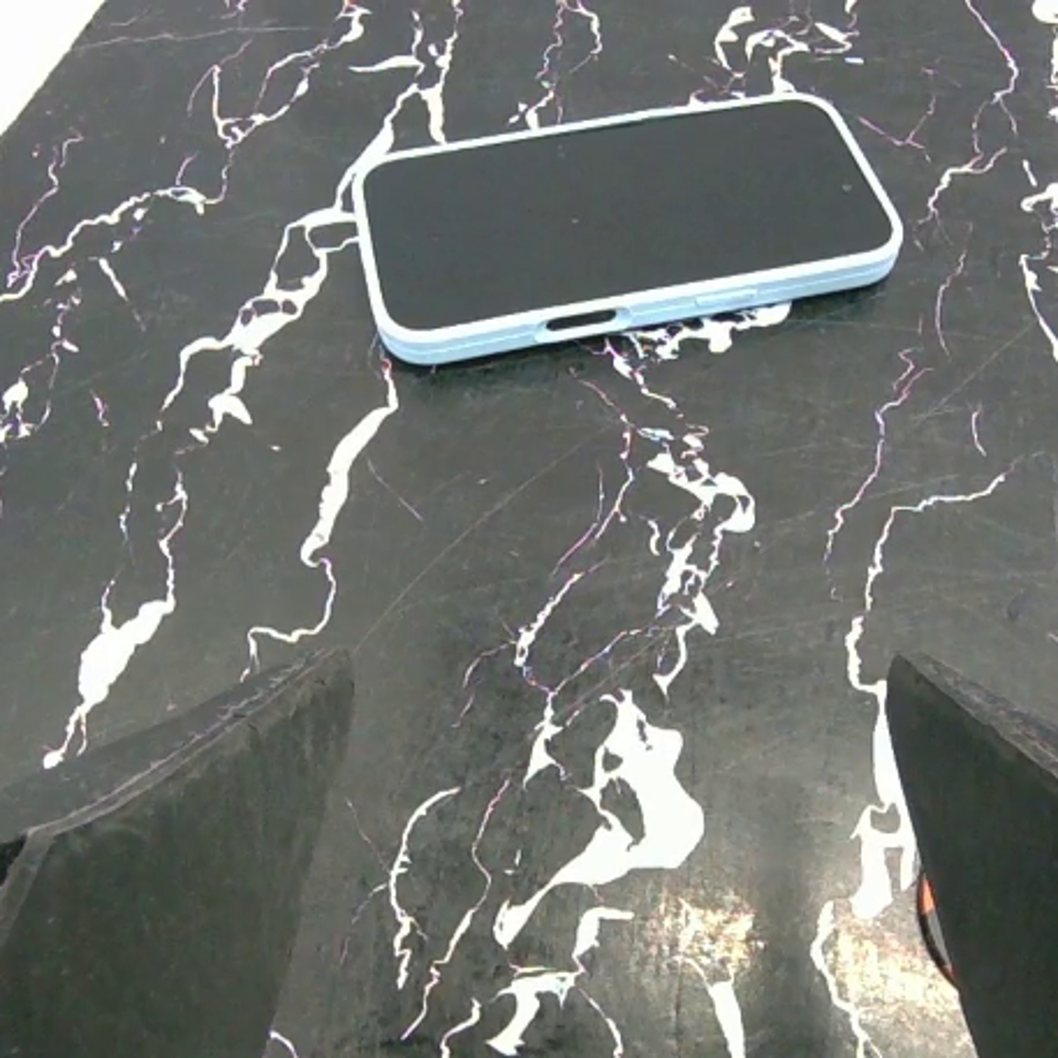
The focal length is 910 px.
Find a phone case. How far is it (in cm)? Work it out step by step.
Position in the image: (765, 288)
Endpoints: (364, 268), (876, 177)
Size in the image = √((876 - 364)² + (268 - 177)²) = 520 px
Actual size ≈ 15.1 cm
Distance from the camera = focal length · actual size / size in the image = 910 · 15.1 / 520 = 26.4 cm
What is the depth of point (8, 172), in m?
0.28
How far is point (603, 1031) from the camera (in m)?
0.17
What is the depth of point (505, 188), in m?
0.26
